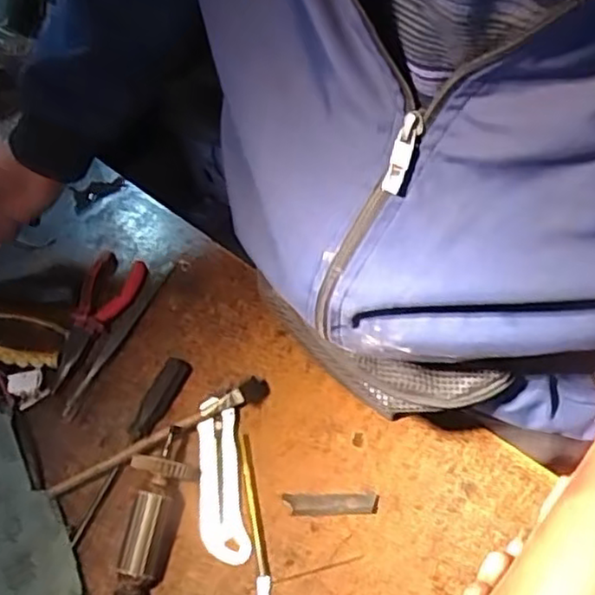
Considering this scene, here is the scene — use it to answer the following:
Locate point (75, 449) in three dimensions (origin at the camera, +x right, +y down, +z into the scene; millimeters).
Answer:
(-188, 129, 575)

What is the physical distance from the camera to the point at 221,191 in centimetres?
150.7

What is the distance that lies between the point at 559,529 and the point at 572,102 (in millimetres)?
196

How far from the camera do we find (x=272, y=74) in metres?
0.326

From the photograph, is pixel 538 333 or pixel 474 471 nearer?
pixel 538 333

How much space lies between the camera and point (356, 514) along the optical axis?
53.5cm

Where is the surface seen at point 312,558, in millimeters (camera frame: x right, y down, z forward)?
(11, 200, 524)

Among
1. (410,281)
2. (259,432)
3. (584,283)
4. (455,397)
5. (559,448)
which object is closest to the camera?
(584,283)

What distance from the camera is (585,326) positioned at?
306mm

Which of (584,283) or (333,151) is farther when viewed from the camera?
(333,151)

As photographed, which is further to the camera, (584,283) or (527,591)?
(527,591)

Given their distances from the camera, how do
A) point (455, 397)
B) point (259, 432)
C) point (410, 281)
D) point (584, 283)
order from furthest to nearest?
point (259, 432)
point (455, 397)
point (410, 281)
point (584, 283)

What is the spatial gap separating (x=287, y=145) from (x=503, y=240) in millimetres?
114

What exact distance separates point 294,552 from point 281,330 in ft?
0.627

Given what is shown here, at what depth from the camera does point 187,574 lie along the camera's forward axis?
0.524 meters

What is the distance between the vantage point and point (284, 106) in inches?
12.82

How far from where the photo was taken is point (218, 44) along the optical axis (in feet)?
1.127

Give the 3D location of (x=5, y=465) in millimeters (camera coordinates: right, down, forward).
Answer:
(-244, 140, 566)

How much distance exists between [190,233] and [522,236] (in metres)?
0.436

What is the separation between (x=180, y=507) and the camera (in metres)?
0.541

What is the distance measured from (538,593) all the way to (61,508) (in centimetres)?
38.7

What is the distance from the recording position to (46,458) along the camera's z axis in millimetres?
569

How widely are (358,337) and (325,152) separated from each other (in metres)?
0.094
